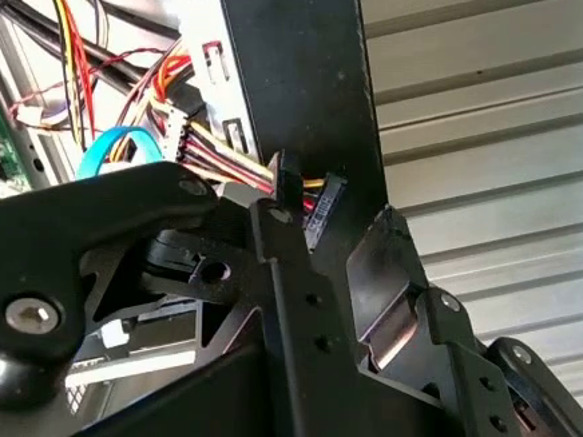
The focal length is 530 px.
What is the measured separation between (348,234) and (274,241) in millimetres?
61

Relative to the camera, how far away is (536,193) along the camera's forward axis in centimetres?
35.9

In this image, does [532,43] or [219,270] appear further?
[532,43]

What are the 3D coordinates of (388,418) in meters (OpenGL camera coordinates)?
(0.015, -0.032, -0.082)

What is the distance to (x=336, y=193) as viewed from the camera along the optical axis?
14.7cm

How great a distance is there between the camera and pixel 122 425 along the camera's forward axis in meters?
0.062

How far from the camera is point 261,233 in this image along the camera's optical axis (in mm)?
115

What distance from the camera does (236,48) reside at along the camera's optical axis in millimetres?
146

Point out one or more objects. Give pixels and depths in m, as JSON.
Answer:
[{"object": "small black connector", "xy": [320, 202], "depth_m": 0.149}]

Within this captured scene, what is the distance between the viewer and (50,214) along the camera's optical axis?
8.4cm

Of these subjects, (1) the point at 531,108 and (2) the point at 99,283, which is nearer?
(2) the point at 99,283

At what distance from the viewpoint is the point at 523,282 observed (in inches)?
15.30

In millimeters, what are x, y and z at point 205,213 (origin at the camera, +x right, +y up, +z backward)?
(-18, 1, -113)

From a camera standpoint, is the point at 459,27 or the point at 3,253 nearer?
the point at 3,253

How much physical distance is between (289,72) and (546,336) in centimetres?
35.6

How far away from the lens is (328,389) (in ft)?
0.243

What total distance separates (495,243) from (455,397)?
12.16 inches

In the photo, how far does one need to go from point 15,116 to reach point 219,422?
301 mm
